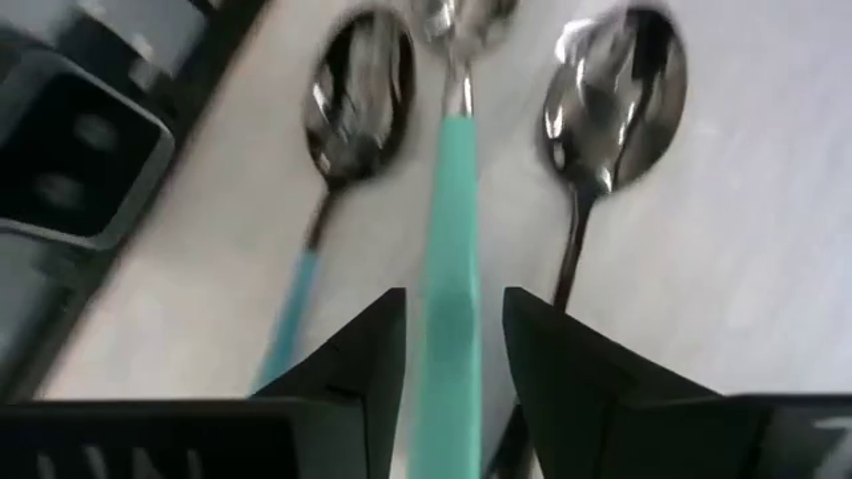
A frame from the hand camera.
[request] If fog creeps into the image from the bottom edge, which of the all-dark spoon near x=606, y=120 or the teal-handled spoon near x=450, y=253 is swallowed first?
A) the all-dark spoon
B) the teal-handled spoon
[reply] B)
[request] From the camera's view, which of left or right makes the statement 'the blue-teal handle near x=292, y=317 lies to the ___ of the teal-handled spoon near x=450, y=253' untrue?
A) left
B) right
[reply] B)
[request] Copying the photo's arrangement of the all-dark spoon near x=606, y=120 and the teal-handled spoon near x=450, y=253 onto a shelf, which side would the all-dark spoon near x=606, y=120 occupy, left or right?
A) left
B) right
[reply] B)
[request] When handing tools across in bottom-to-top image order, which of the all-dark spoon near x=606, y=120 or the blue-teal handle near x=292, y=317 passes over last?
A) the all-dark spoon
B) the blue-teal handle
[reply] A)
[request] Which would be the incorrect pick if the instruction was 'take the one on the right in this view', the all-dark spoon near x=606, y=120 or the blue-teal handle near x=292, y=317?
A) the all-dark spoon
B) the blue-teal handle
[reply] B)
